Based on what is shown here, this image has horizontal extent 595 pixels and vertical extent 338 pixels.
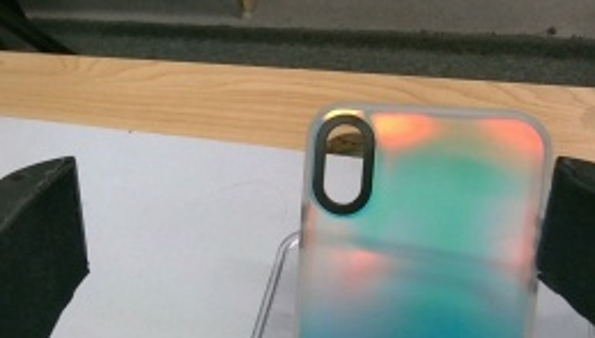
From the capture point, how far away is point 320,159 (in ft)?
0.54

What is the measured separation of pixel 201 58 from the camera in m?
1.40

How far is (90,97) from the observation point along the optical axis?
0.39 metres

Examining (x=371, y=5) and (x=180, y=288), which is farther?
(x=371, y=5)

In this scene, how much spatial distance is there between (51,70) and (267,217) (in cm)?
27.1

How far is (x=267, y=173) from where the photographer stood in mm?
295

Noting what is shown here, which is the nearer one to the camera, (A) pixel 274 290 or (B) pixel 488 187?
(B) pixel 488 187

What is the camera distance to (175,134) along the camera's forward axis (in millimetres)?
354

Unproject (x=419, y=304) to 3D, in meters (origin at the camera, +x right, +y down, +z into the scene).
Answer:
(0.038, 0.042, 0.161)

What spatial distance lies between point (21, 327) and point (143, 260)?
203 mm

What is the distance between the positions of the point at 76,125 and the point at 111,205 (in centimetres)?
8.4

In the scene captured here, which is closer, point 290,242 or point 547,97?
point 290,242

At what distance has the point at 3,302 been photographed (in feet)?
0.21

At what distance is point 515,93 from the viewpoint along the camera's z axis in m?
0.34

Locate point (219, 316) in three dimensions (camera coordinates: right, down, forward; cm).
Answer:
(-3.8, 7.1, 24.3)

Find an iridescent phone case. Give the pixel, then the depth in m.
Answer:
[416, 272], 0.161 m

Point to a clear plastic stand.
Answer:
[269, 327]

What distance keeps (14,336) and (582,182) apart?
0.09 m

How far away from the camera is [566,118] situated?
1.064 feet
